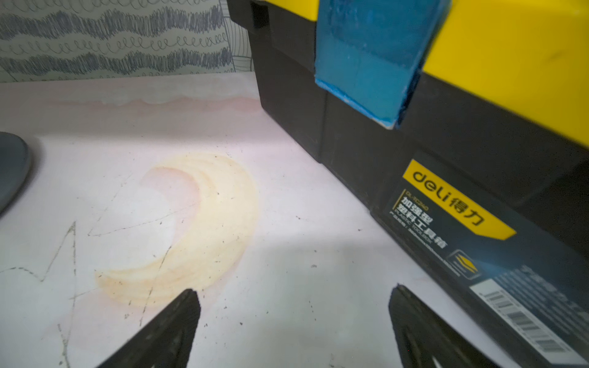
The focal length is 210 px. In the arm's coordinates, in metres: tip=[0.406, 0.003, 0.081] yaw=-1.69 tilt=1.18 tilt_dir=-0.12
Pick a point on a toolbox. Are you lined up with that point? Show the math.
Toolbox: at (509, 64)
Spot straight below the gripper: (293, 323)
Error right in the picture ≈ 0.067 m
Error up in the picture ≈ 0.041 m
Picture right, in the arm's axes = (cos(yaw), sin(yaw)) = (cos(-1.69), sin(-1.69)) = (-0.119, -0.993)
Picture up, in the arm's axes = (-sin(yaw), cos(yaw)) = (0.993, -0.119)
Move = error right × picture right + error up × picture up = 0.067 × (-0.119, -0.993) + 0.041 × (0.993, -0.119) = (0.033, -0.071) m
Goal = tip + move = (0.406, 0.003) + (0.033, -0.071) = (0.439, -0.068) m
Distance to move = √(0.033² + (-0.071)²) = 0.078 m
Lined up (within 0.02 m)? 0.078 ≥ 0.02, so no
